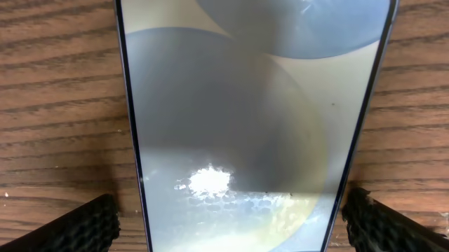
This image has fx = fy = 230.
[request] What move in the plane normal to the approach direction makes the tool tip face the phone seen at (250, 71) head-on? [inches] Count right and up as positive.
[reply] [0.3, 2.2]
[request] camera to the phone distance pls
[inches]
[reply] 2.7
